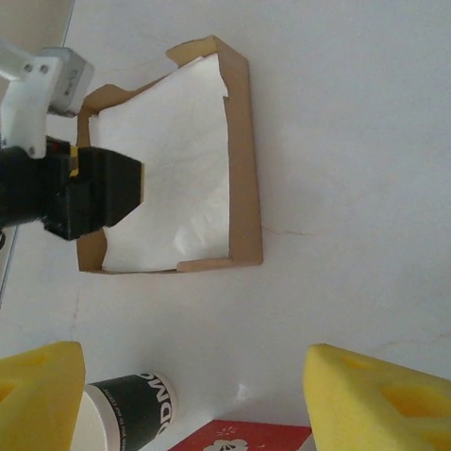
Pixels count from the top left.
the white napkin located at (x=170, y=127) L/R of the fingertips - Left.
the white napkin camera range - 0.395 meters.
